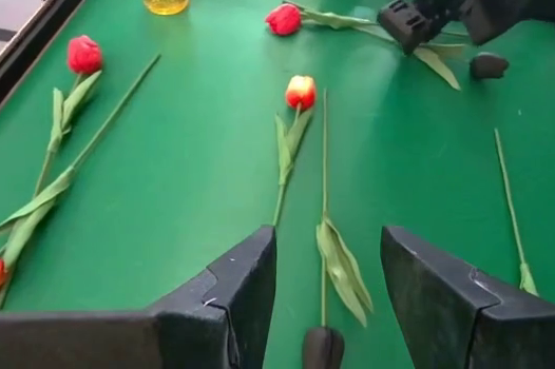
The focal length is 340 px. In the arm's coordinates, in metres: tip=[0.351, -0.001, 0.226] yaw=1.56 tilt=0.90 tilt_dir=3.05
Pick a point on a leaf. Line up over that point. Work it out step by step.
Leaf: pixel (60, 183)
Going straight down, the gripper lands at: (283, 337)
Error right in the picture ≈ -0.227 m
Error up in the picture ≈ 0.135 m
Picture right, in the arm's axes = (cos(yaw), sin(yaw)) = (cos(1.56), sin(1.56)) = (0.011, 1.000)
Picture up, in the arm's axes = (-sin(yaw), cos(yaw)) = (-1.000, 0.011)
Move = error right * picture right + error up * picture up = -0.227 * (0.011, 1.000) + 0.135 * (-1.000, 0.011) = (-0.137, -0.226) m
Goal = tip + move = (0.351, -0.001) + (-0.137, -0.226) = (0.214, -0.227) m
Length of the move = sqrt((-0.137)^2 + (-0.226)^2) = 0.264 m
Lined up to begin with (within 0.02 m)? 0.264 >= 0.02, so no
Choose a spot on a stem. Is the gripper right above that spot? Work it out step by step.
Stem: pixel (499, 148)
Going straight down, the gripper lands at: (283, 337)
Error right in the picture ≈ 0.263 m
Error up in the picture ≈ 0.216 m
Picture right, in the arm's axes = (cos(yaw), sin(yaw)) = (cos(1.56), sin(1.56)) = (0.011, 1.000)
Picture up, in the arm's axes = (-sin(yaw), cos(yaw)) = (-1.000, 0.011)
Move = error right * picture right + error up * picture up = 0.263 * (0.011, 1.000) + 0.216 * (-1.000, 0.011) = (-0.213, 0.265) m
Goal = tip + move = (0.351, -0.001) + (-0.213, 0.265) = (0.138, 0.264) m
Length of the move = sqrt((-0.213)^2 + 0.265^2) = 0.340 m
Lined up (within 0.02 m)? 0.340 >= 0.02, so no
